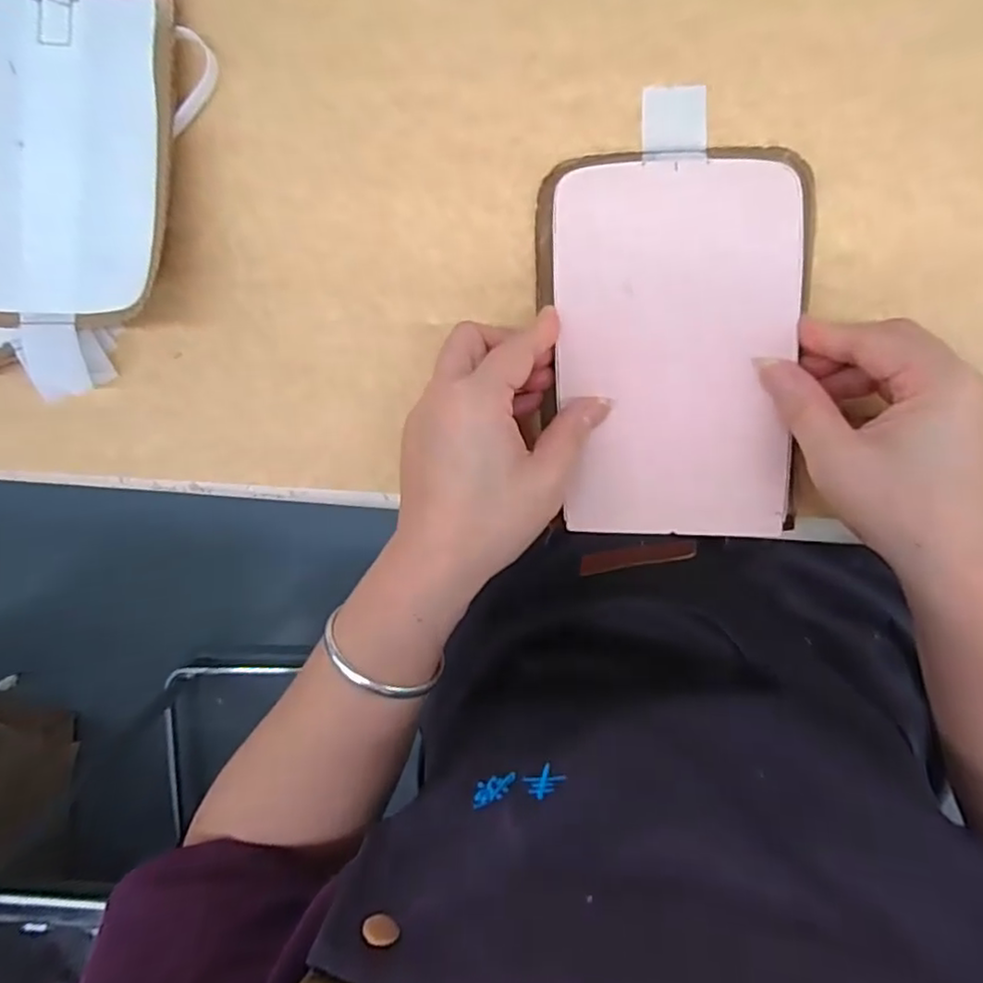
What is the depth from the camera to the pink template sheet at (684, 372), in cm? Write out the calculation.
Edge pixels: (677, 159), (677, 534)
Physical size across the line of sight ~ 18.0 cm
Size in the image = 534 - 159 = 375 px
Focal length ~ 660 px
Depth = focal length * physical size / size in the image = 660 * 18.0 / 375 = 31.7 cm
